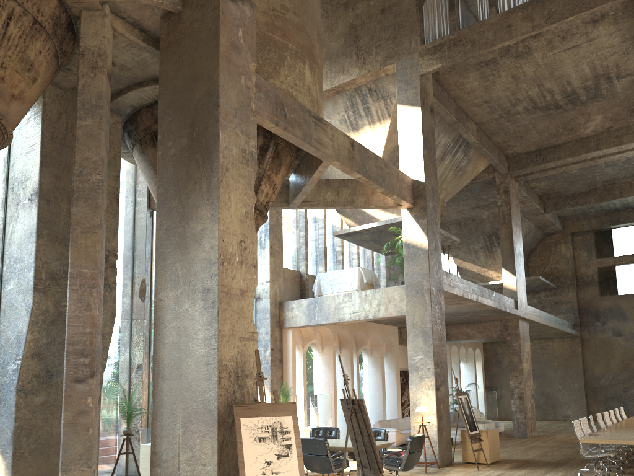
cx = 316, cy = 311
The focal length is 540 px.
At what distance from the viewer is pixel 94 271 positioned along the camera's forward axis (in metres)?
6.25

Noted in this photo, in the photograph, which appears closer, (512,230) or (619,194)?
(512,230)

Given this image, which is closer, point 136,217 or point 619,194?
point 136,217

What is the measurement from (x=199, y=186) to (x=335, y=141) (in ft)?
14.0

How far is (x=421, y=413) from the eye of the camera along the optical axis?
1166 centimetres

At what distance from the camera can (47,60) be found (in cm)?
678

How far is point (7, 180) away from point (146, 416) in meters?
5.39

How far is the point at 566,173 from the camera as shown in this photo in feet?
65.7

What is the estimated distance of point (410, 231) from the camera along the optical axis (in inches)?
483

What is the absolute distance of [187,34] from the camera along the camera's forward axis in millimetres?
6620

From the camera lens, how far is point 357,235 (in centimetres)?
1617

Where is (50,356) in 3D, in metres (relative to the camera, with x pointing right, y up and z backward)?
(-3.95, -0.67, -8.06)

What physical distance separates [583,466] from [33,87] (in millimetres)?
11644

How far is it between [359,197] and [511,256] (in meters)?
8.16

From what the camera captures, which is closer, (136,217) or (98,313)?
(98,313)

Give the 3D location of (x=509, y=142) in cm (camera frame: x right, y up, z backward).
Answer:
(616, 541, -1738)

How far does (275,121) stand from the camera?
8380 millimetres

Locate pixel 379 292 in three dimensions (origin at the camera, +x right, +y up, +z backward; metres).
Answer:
(1.50, 0.45, -13.01)

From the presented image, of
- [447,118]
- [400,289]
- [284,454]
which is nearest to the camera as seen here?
[284,454]

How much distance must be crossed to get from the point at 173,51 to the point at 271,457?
5.05 m

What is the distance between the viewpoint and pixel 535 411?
1018 inches

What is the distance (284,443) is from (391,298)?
7.71 m

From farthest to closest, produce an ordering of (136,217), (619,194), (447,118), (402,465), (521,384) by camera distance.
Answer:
(619,194) > (521,384) > (447,118) > (136,217) > (402,465)
